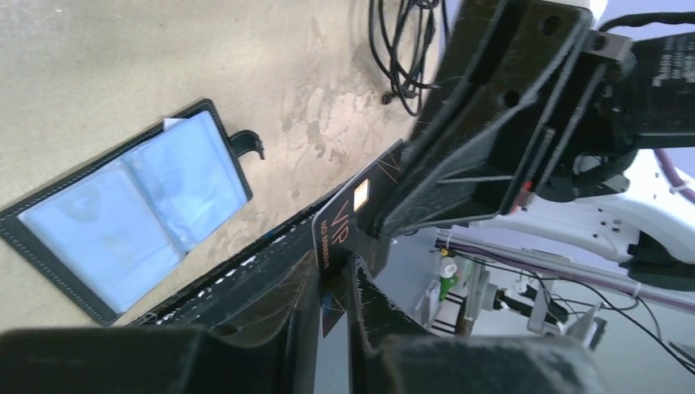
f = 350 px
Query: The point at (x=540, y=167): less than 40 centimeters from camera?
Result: yes
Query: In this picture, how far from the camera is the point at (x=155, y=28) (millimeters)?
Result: 242 millimeters
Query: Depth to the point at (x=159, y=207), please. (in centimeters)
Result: 26.3 centimeters
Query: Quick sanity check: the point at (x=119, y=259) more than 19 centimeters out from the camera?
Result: yes
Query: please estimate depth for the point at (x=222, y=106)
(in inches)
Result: 11.9 inches
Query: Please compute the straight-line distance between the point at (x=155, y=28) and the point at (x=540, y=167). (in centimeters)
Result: 26.3 centimeters
